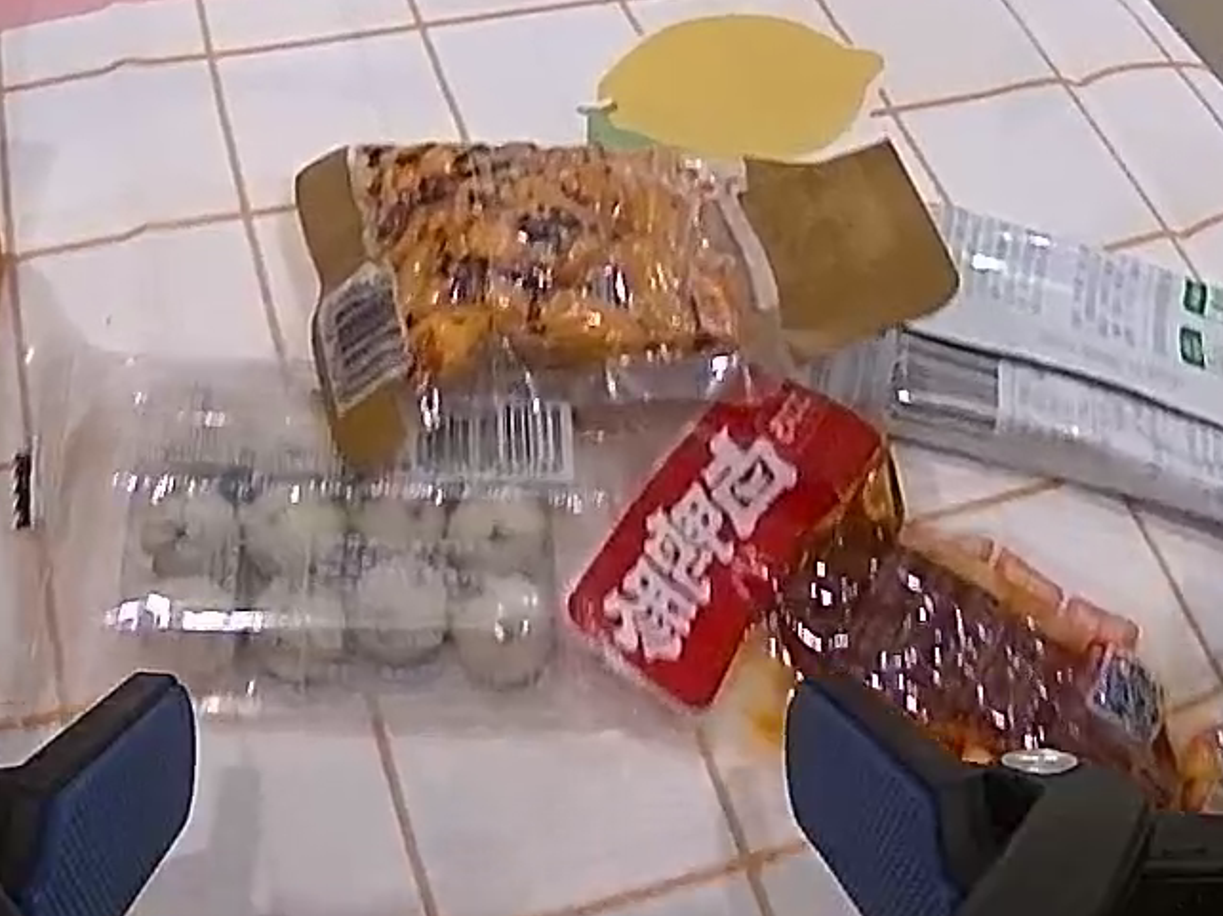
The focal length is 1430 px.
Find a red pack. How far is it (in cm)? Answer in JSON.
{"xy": [732, 539], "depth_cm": 22.4}
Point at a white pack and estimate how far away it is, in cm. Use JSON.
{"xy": [1113, 358], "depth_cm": 25.5}
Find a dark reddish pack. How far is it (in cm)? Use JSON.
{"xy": [980, 644], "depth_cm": 21.5}
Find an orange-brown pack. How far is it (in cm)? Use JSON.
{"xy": [541, 254], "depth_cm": 23.5}
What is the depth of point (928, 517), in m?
0.244
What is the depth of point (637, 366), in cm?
22.7
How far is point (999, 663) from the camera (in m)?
0.212
